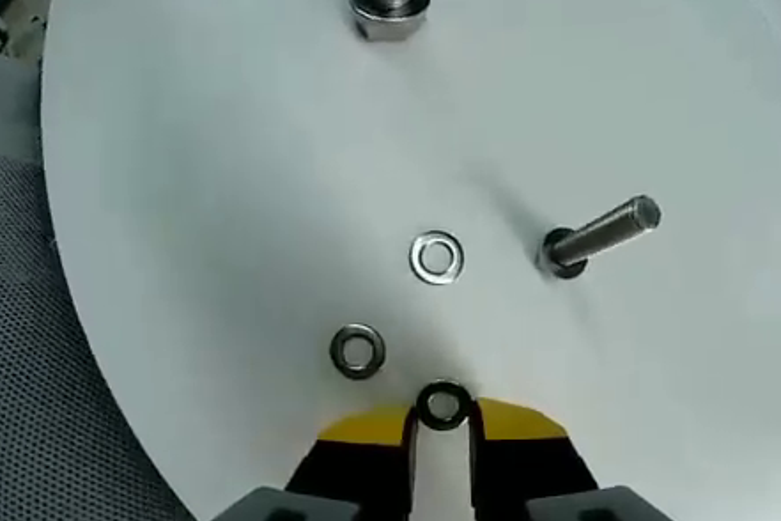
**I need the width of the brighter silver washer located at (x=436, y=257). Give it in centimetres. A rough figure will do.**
It's about 2 centimetres across.

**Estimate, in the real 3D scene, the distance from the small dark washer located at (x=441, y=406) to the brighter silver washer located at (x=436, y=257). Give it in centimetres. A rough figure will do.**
~5 centimetres

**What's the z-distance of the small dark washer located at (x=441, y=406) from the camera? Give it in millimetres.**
The small dark washer located at (x=441, y=406) sits about 122 millimetres away.

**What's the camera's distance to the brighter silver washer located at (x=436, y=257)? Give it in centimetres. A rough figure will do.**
Its depth is about 13 centimetres.

